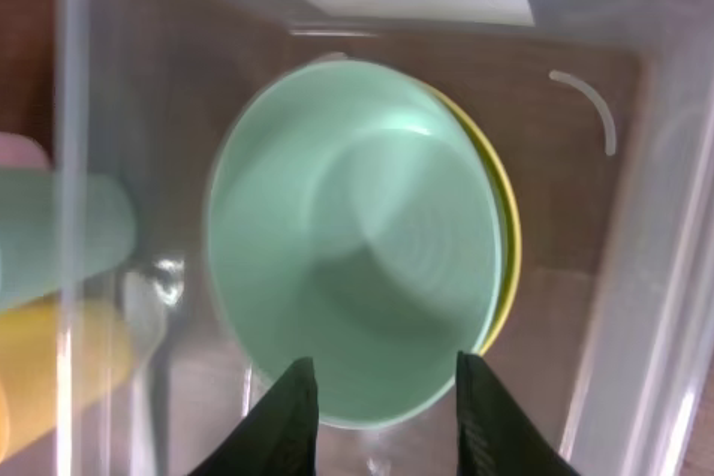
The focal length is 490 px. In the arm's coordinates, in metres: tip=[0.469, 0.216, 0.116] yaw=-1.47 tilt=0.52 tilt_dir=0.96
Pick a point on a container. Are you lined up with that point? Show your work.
Container: at (656, 17)
Spot straight below the gripper: (487, 266)
Offset right in the picture ≈ 0.057 m
Offset up in the picture ≈ 0.094 m
Picture right, in the arm's axes = (cos(yaw), sin(yaw)) = (cos(-1.47), sin(-1.47)) = (0.101, -0.995)
Picture up, in the arm's axes = (-sin(yaw), cos(yaw)) = (0.995, 0.101)
Move = offset right × picture right + offset up × picture up = 0.057 × (0.101, -0.995) + 0.094 × (0.995, 0.101) = (0.099, -0.047) m
New position = tip + move = (0.469, 0.216) + (0.099, -0.047) = (0.568, 0.169) m
Distance to move = √(0.099² + (-0.047)²) = 0.110 m
Lined up (within 0.02 m)? 0.110 ≥ 0.02, so no
